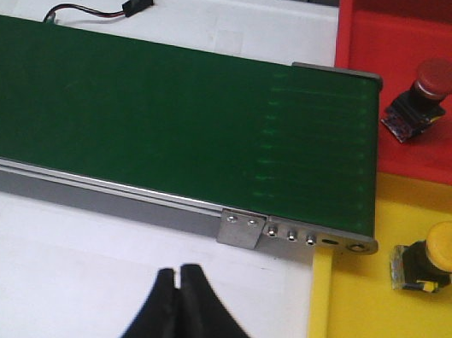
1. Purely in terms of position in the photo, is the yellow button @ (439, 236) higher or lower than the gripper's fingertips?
higher
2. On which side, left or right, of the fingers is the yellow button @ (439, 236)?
right
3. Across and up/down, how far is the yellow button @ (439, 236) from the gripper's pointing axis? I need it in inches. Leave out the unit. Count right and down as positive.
(7.1, 2.5)
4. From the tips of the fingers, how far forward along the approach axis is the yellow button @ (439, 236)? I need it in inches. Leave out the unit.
6.3
